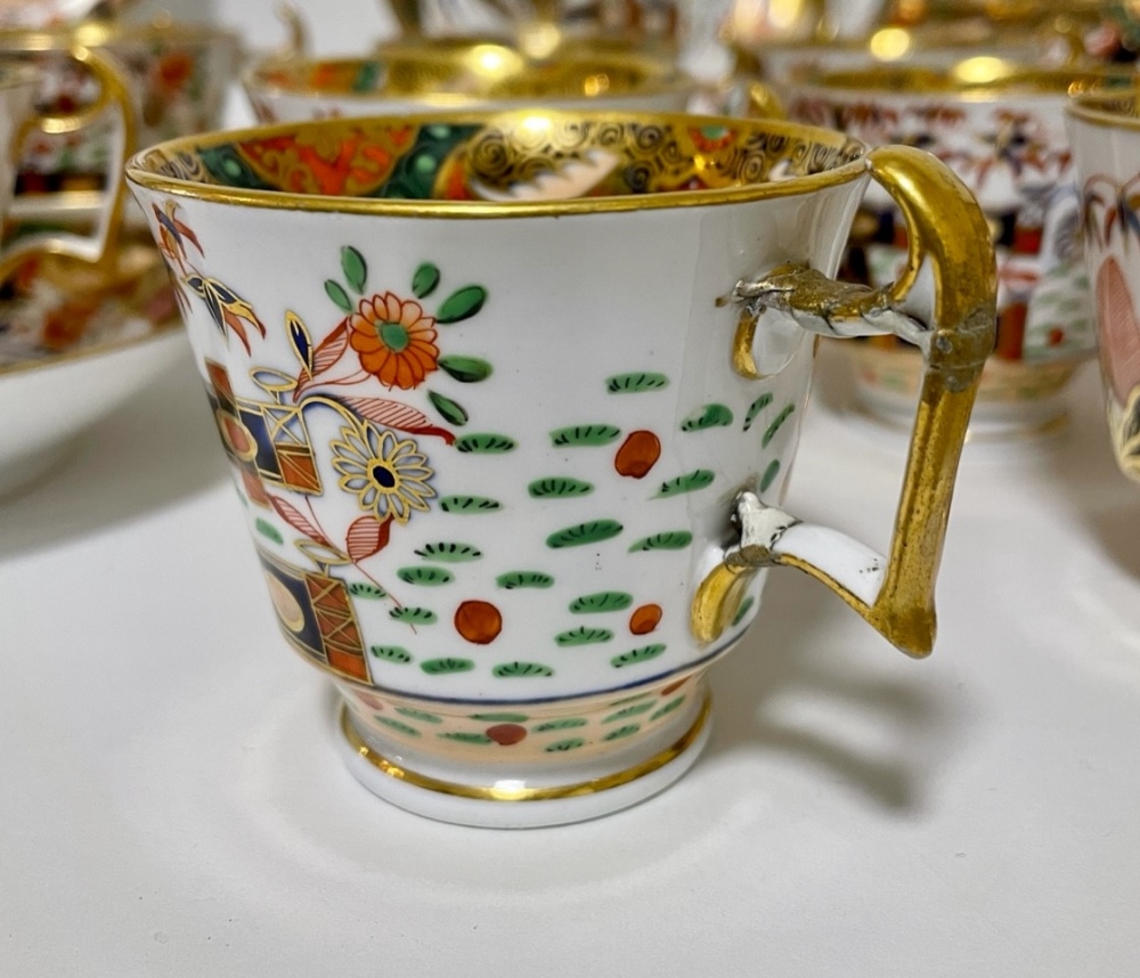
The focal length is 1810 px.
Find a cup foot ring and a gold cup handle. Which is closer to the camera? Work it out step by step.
Cup foot ring: pixel (520, 800), depth ~ 21.7 cm
Gold cup handle: pixel (941, 420), depth ~ 18.3 cm
Comparison: 18.3 < 21.7
Closer: gold cup handle
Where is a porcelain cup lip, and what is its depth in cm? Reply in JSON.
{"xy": [371, 205], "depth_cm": 17.7}
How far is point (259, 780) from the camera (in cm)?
22.6
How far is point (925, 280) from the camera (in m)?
0.180
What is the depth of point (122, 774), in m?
0.226
